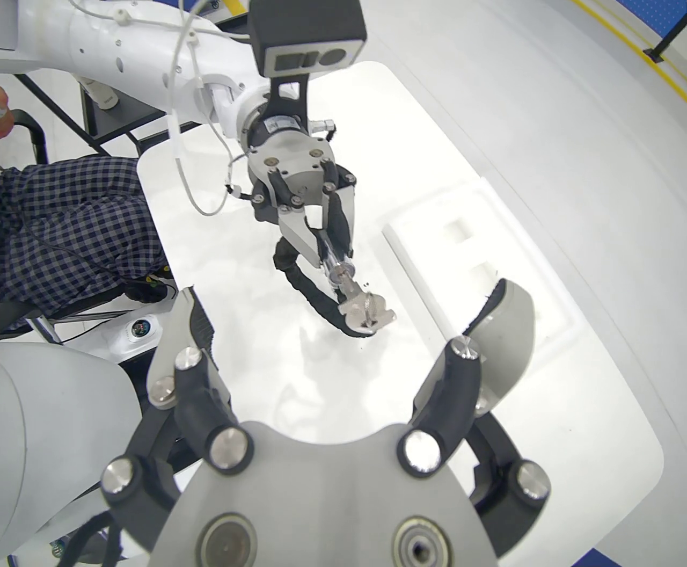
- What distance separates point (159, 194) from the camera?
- 50 cm
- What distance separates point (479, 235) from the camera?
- 44 cm
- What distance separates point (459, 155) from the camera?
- 50 cm
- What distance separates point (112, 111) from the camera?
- 84 cm
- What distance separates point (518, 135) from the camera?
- 126 cm
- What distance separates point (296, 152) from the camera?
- 22 cm
